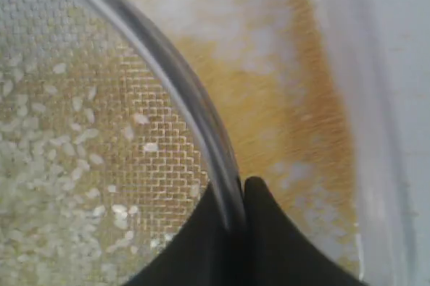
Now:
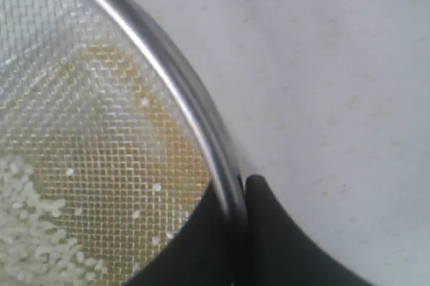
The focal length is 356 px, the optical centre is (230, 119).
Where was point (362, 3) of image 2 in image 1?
out of view
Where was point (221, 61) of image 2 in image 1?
[387, 28]
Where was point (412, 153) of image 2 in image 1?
out of view
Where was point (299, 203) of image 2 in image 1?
[414, 215]
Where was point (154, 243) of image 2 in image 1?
hidden
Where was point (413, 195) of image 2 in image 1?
out of view
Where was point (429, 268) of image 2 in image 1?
out of view
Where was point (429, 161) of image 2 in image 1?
out of view
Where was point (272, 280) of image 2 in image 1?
on the gripper
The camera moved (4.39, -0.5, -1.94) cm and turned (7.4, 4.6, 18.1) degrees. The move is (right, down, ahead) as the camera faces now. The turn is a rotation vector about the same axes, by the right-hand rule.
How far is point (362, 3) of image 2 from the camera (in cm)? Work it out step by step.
Same point in image 1: out of view, so can't triangulate
Depth ≈ 16.6 cm
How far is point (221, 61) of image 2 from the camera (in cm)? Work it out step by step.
Same point in image 1: (387, 28)
Lens distortion: small
With the camera's turn undone = (387, 28) rotated by (-7.4, -4.6, -18.1) degrees = (324, 40)
Disparity in x = 324 - 221 = 103 px
Pixels from centre = 324 - 230 = 94 px
Depth = (focal length * move right - pixels from centre * move ahead) / disparity = (356 * 4.39 - 94 * (-1.94)) / 103 = (1562.84 - (-182.36)) / 103 = 1745.2 / 103 = 16.9 cm
